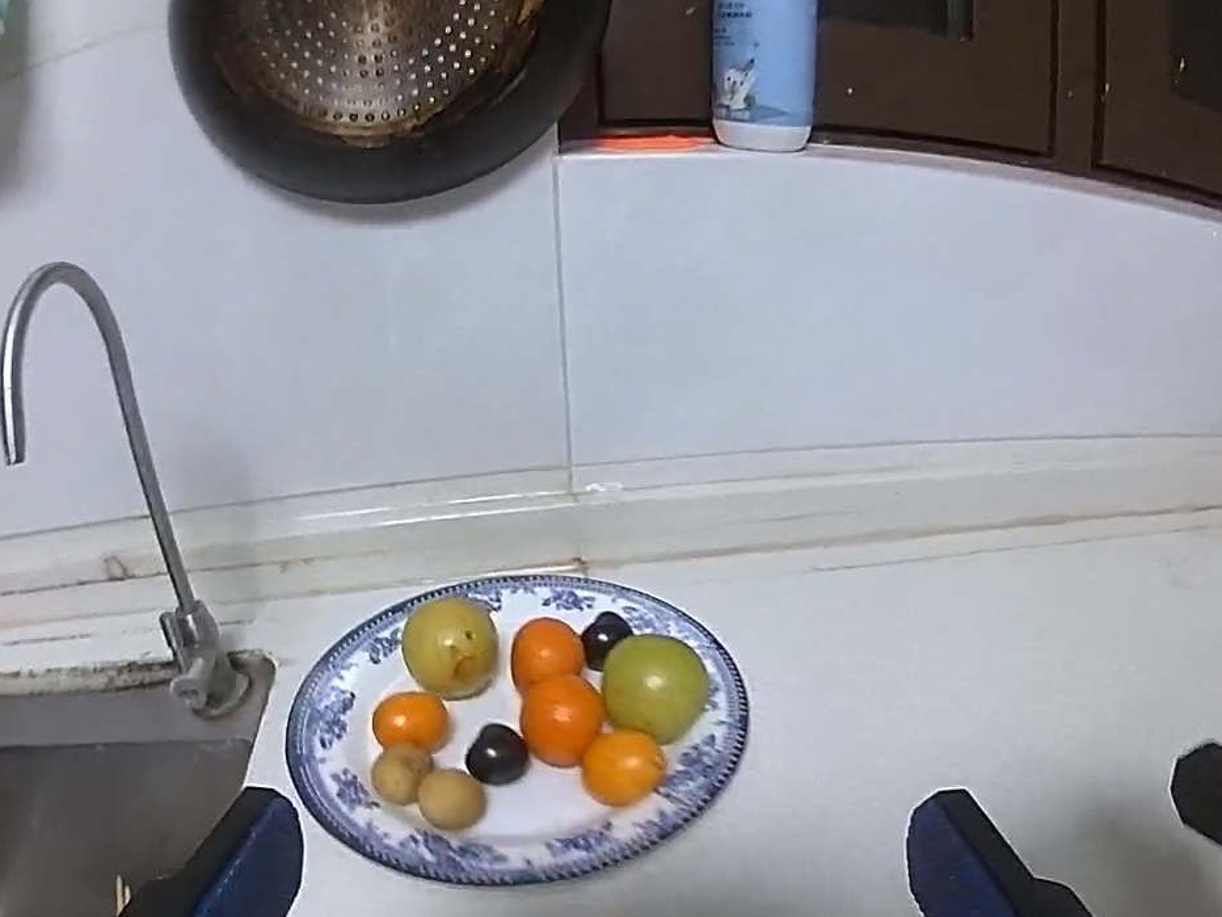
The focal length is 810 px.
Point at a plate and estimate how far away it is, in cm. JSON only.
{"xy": [544, 829], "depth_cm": 32.2}
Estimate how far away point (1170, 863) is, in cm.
27.8
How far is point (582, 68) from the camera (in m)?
0.350
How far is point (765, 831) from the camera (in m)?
0.322
